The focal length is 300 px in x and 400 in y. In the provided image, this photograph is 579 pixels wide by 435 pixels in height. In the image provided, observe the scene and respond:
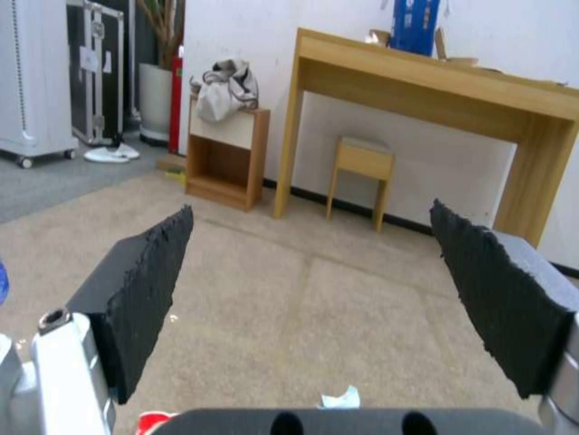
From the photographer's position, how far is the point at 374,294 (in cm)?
126.4

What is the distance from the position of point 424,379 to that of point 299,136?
1.501 m

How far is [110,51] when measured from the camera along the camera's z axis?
2.148 m

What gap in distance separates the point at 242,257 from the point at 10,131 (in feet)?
4.693

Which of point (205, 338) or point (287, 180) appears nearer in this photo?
point (205, 338)

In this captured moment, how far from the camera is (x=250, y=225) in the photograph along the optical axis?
1593 mm

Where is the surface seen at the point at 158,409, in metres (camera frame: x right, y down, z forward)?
(-0.298, 0.328, 0.664)

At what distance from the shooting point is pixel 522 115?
5.590 feet

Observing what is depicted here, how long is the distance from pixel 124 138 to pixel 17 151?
3.178 ft

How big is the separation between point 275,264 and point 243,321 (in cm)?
36.2

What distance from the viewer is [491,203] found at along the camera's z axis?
1.952 metres

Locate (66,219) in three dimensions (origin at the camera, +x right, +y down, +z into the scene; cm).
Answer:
(-97.5, 0.5, 127.3)

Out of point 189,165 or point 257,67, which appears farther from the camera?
point 257,67

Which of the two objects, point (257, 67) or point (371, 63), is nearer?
point (371, 63)

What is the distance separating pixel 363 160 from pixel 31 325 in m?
1.606

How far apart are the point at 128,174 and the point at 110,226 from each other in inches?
26.49

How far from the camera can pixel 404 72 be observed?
1.544m

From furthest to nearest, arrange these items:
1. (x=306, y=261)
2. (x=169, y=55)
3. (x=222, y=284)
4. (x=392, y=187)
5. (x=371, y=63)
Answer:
(x=169, y=55) > (x=392, y=187) > (x=371, y=63) > (x=306, y=261) > (x=222, y=284)

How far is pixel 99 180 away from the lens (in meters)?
1.696

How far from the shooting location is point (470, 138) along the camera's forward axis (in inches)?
75.40

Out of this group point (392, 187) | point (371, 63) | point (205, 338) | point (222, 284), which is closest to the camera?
point (205, 338)

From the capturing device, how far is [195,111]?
166.2 cm

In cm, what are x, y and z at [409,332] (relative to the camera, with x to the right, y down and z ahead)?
(44.6, 32.1, 108.9)
